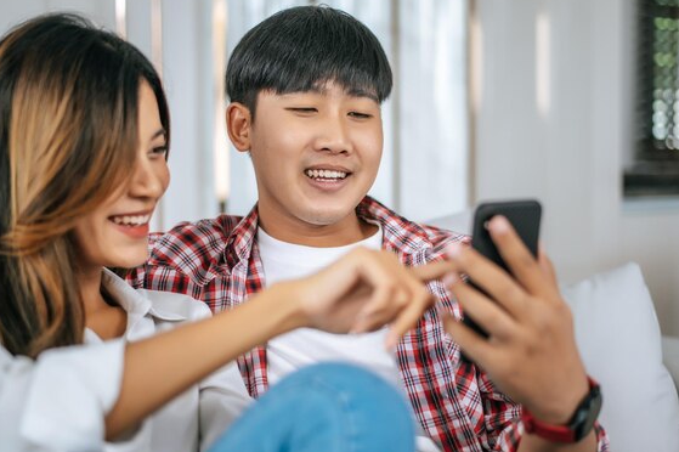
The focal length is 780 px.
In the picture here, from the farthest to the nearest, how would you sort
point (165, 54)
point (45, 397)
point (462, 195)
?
point (462, 195) > point (165, 54) > point (45, 397)

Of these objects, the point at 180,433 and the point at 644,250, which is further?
the point at 644,250

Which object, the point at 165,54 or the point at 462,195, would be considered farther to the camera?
the point at 462,195

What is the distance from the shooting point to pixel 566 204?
235 cm

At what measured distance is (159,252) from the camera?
133 cm

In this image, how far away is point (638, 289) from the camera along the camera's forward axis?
1.47 meters

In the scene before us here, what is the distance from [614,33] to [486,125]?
54 centimetres

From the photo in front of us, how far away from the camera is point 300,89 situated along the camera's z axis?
128cm

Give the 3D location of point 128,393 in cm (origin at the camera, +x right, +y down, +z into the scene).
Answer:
(-20, 16, 74)

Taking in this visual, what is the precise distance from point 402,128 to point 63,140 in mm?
1344

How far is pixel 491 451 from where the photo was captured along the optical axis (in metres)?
1.17

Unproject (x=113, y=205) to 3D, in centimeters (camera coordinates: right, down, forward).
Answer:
(-26, -2, 92)

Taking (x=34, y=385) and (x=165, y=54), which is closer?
(x=34, y=385)

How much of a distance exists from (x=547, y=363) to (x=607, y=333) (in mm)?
673

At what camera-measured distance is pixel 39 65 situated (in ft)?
2.85

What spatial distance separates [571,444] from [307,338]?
1.71ft

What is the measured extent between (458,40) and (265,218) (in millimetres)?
1003

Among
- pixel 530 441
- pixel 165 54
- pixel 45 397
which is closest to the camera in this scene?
pixel 45 397

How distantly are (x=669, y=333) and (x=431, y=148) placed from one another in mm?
1098

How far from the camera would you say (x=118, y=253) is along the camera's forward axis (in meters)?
0.93

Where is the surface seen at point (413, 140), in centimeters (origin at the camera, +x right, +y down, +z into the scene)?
(20, -23, 211)

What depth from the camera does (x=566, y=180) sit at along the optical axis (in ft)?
7.70

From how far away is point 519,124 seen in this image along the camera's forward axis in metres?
2.27
